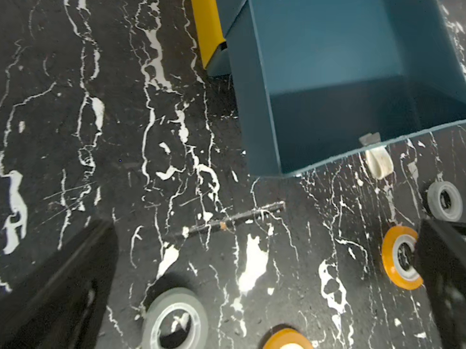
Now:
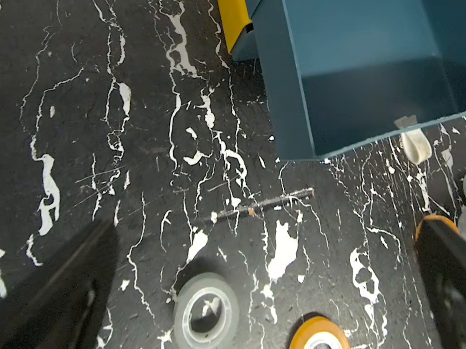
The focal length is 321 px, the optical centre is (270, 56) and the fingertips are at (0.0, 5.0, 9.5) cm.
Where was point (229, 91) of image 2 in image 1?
[204, 106]
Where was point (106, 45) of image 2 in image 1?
[79, 59]
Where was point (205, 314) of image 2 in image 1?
[174, 330]
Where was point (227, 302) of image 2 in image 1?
[197, 317]
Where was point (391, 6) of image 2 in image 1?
[359, 27]
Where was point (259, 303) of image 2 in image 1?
[228, 317]
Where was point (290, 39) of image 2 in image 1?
[260, 61]
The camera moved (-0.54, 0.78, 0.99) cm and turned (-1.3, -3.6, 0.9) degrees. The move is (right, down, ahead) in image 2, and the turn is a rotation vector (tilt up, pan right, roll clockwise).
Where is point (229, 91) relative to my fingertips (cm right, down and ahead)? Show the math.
Same point in image 1: (204, 106)
Lens distortion: small
Without the rotation = (204, 106) rotated by (1.3, 3.6, -0.9) degrees = (226, 99)
Disparity in y = 99 - 91 = 8 px, too small to triangulate
Depth ≈ 30.5 cm
Right of the camera ≈ -3.9 cm
Down from the camera ≈ 3.1 cm
Offset = (right, down, depth) - fingertips = (-3.9, 3.1, 30.5) - (0.0, 5.0, 9.5) = (-3.9, -1.9, 21.0) cm
Would the fingertips close on that exact spot? no
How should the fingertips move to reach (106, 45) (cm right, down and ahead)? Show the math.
Same point in image 1: (79, 59)
Lens distortion: small
Without the rotation = (79, 59) rotated by (1.3, 3.6, -0.9) degrees = (105, 54)
Disparity in y = 54 - 45 = 9 px, too small to triangulate
Depth ≈ 28.2 cm
Right of the camera = (x - centre x) × depth / focal length = (106 - 270) × 28.2 / 321 = -14.4 cm
Down from the camera = (y - centre y) × depth / focal length = (45 - 56) × 28.2 / 321 = -1.0 cm
Offset = (right, down, depth) - fingertips = (-14.4, -1.0, 28.2) - (0.0, 5.0, 9.5) = (-14.4, -6.0, 18.7) cm
Would the fingertips close on that exact spot? no
